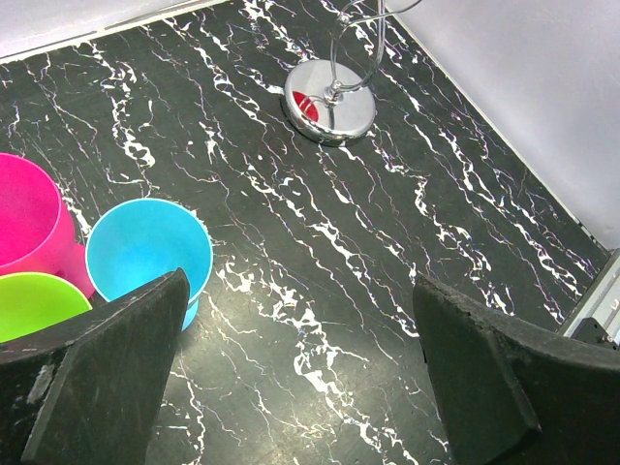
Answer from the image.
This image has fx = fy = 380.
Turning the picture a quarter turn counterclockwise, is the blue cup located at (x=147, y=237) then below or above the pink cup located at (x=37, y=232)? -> above
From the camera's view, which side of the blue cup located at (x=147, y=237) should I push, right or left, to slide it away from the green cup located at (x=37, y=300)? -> left
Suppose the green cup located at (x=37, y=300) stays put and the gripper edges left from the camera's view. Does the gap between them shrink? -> yes
